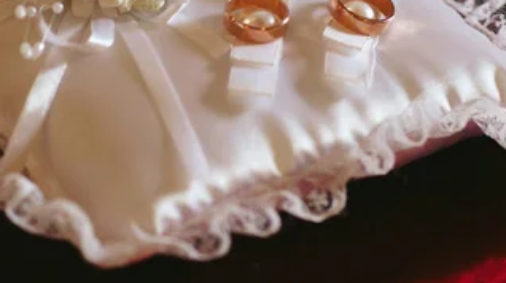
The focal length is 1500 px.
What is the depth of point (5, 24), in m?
0.481
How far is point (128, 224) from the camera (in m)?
0.432
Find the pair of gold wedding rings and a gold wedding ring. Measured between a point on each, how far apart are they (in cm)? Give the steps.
Pair of gold wedding rings: pixel (277, 15), depth ≈ 48.2 cm
Gold wedding ring: pixel (255, 18), depth ≈ 48.2 cm
Difference across the image ≈ 0.7 cm
Depth difference = 48.2 - 48.2 = 0.0 cm
Distance = sqrt(difference across the image^2 + depth difference^2) = sqrt(0.7^2 + 0.0^2) = 0.7 cm
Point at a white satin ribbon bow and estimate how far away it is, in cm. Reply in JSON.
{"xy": [88, 26], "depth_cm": 47.9}
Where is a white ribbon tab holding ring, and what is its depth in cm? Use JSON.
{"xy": [346, 42], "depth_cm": 47.3}
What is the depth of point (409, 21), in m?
0.492
